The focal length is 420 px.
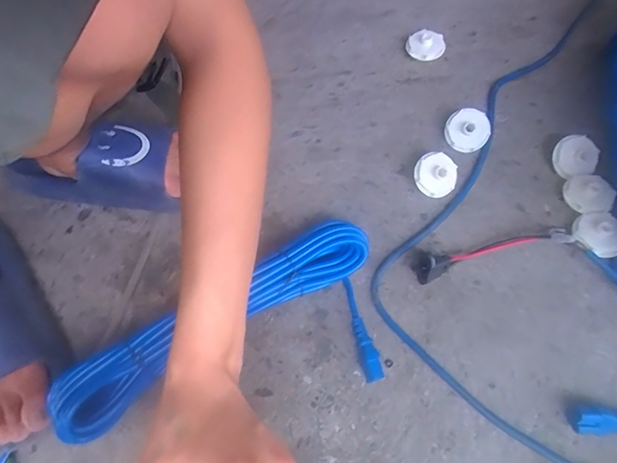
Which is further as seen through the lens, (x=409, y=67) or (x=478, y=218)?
(x=409, y=67)

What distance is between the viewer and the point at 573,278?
0.47 metres

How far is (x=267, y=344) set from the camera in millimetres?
450

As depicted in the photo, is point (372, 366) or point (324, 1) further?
point (324, 1)

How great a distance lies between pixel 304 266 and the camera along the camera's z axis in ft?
1.45

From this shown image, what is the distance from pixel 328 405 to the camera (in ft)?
1.39

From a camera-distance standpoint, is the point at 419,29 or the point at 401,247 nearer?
the point at 401,247

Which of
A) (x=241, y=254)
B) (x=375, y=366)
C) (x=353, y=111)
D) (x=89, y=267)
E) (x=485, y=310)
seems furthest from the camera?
(x=353, y=111)

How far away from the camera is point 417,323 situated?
1.492 ft

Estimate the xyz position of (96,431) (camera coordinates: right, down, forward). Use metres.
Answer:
(-0.192, 0.181, 0.377)

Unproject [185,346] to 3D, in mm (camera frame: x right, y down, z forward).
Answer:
(-81, 76, 274)

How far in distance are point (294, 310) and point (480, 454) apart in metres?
0.23

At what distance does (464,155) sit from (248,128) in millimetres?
347

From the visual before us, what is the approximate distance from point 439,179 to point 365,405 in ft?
0.90

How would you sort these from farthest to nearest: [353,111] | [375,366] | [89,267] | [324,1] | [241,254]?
[324,1] > [353,111] > [89,267] > [375,366] > [241,254]

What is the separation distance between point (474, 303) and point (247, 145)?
31.3cm

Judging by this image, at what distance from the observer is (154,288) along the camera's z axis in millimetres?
488

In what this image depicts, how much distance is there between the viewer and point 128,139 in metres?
0.50

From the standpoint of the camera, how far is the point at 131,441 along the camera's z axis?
1.366 ft

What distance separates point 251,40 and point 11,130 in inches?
6.90

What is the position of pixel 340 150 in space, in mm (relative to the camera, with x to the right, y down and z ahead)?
(44, -108, 560)

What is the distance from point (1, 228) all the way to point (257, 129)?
41.8 centimetres

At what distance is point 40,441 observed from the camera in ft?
1.38
